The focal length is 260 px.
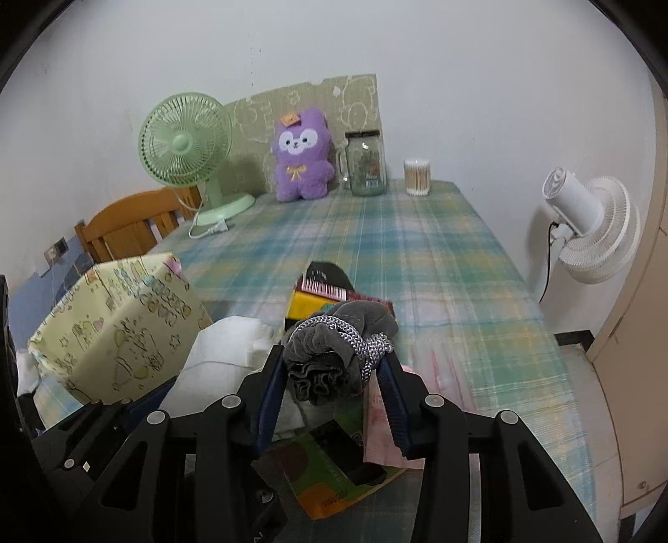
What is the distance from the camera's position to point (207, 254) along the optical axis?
1.378ft

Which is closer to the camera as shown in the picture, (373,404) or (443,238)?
(373,404)

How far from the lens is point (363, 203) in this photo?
487 millimetres

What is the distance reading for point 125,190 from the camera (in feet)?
2.30

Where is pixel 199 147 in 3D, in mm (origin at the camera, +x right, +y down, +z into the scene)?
(-272, -287, 422)

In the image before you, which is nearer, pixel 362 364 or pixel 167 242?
pixel 362 364

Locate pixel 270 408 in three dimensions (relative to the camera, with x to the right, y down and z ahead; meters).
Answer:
(-0.022, 0.042, 0.081)

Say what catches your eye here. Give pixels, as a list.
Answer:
- braided cord [359, 344]

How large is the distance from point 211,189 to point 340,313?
0.60 m

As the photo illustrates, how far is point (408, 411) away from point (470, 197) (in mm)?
667

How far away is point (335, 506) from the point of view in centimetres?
10.1

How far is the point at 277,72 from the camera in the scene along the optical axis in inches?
17.97

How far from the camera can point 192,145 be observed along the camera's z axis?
408 millimetres

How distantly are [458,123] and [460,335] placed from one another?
54.0 cm

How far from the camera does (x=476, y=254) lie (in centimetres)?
30.1

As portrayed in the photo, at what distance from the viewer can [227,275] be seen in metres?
0.35

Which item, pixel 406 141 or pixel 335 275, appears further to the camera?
pixel 406 141

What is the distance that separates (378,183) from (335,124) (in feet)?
0.66
